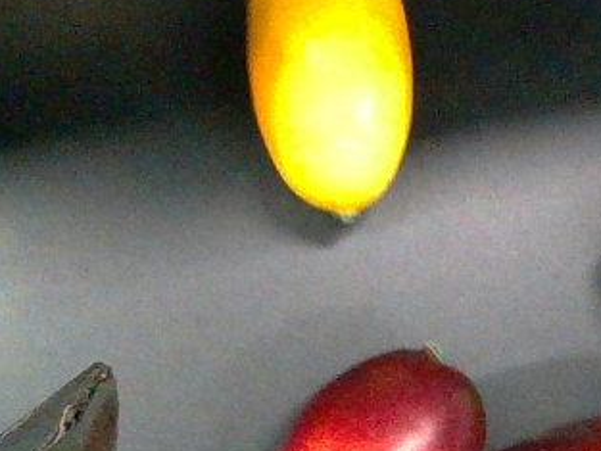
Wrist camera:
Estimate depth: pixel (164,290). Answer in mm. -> Around 290 millimetres.
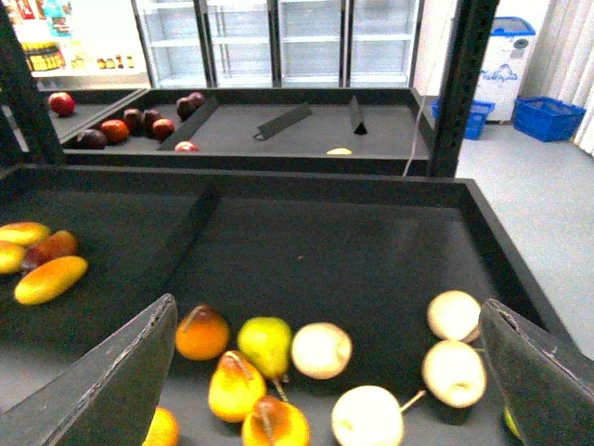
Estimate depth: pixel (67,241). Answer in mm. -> Around 774 millimetres.
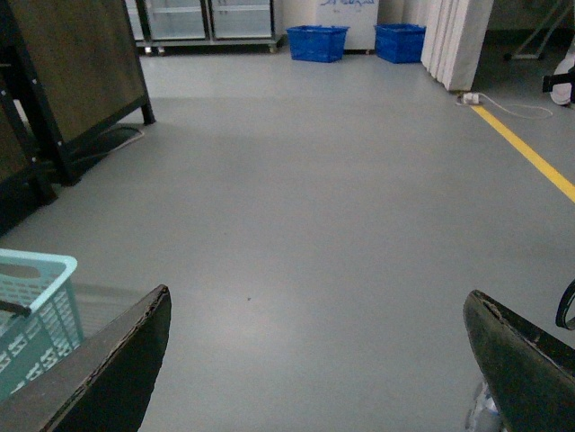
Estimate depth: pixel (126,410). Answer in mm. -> Around 77 millimetres.
